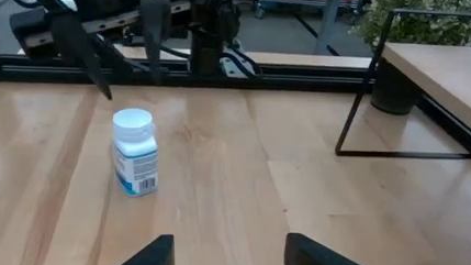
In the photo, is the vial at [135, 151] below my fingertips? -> no
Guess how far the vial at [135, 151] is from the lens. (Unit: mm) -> 361 mm
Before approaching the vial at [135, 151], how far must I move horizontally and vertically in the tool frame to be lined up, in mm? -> left: 71 mm and down: 37 mm
